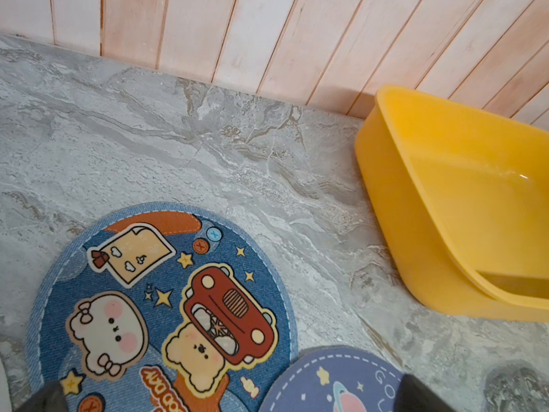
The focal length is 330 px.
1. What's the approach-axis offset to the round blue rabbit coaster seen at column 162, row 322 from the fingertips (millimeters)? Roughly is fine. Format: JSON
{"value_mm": 105}
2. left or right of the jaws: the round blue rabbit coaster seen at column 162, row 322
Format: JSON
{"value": "left"}
